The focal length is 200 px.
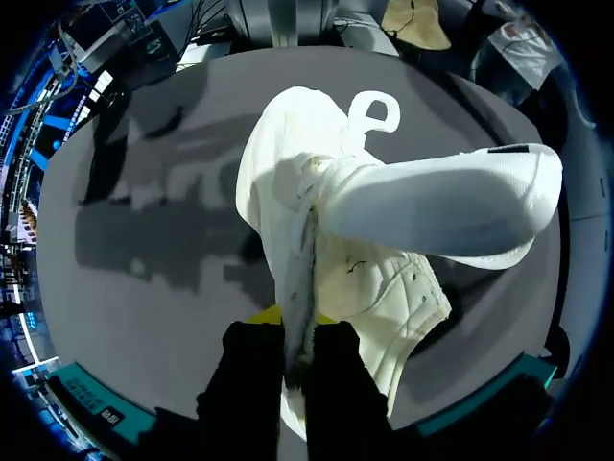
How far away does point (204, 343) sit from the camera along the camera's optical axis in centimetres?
18.8

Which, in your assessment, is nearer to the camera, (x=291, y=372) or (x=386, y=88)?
(x=291, y=372)

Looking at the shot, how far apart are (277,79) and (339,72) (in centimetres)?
8.6

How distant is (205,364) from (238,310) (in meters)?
0.09

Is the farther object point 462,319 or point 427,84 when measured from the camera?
point 427,84

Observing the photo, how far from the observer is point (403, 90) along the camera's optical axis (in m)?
0.21

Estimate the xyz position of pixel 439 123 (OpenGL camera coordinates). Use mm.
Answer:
(199, 153, -210)

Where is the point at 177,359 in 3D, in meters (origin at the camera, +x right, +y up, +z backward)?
(-0.157, -0.166, -0.185)

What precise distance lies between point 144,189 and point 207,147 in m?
0.10

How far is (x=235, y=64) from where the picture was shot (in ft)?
0.72

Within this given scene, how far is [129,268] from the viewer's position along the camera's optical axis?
195 mm

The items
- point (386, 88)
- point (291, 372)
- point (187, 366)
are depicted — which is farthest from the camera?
point (386, 88)

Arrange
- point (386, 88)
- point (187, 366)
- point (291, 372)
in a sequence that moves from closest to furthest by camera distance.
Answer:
point (291, 372) → point (187, 366) → point (386, 88)

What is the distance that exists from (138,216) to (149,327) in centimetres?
14.5

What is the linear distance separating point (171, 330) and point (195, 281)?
0.08 m

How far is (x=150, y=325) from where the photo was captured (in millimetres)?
188

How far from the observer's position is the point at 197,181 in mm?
203

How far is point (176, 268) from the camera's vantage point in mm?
195

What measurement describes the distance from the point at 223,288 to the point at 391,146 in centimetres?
24.5

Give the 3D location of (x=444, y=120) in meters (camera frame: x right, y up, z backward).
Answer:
(0.213, 0.162, -0.211)

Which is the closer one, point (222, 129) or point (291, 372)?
point (291, 372)

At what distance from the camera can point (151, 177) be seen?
204mm

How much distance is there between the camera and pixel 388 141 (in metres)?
0.21
